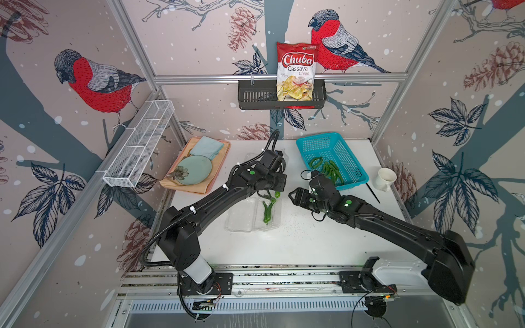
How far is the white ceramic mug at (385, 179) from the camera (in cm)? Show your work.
Opposite edges: (380, 189), (390, 169)
True span ≈ 11.1 cm
Span in the image = √((390 − 380)² + (189 − 169)²) = 22 px
Focal length ≈ 200 px
Depth = focal length × true span / span in the image = 200 × 11.1 / 22 = 100.9 cm
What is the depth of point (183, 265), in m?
0.446
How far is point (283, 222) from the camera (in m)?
0.897
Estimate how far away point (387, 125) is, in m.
1.133
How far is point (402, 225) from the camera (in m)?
0.481
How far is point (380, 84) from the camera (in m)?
0.986
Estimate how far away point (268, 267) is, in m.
0.807
